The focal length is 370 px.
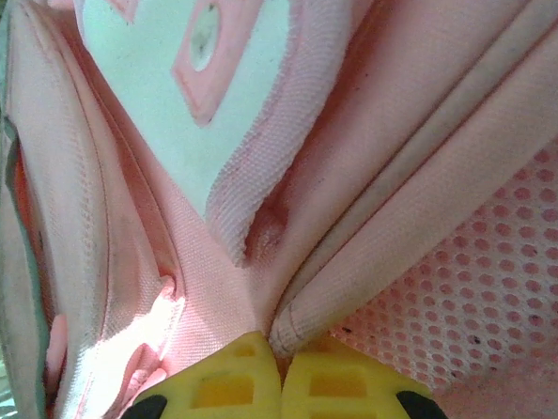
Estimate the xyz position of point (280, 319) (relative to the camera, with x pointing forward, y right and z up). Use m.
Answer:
(0.080, 0.000, -0.024)

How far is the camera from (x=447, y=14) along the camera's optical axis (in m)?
0.06

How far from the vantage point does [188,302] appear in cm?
13.1

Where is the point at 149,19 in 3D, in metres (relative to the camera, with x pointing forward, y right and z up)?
(0.099, -0.035, 0.052)

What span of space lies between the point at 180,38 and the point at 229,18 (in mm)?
19

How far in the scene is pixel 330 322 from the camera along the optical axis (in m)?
0.07

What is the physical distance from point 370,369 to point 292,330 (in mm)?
17

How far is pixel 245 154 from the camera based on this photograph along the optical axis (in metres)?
0.08

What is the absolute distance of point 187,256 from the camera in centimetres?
12.7

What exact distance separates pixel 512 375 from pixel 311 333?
0.143 ft

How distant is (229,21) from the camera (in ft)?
0.26

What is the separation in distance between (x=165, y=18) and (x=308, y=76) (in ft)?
0.17

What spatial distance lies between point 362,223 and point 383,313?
1.30 inches

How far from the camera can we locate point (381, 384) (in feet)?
0.21

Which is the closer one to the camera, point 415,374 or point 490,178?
point 490,178

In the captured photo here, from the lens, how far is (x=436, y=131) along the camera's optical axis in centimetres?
6.3

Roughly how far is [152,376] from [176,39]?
12.5 centimetres

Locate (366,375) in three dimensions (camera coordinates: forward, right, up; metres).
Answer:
(0.069, 0.017, -0.031)

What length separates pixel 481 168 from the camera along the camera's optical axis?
61 mm
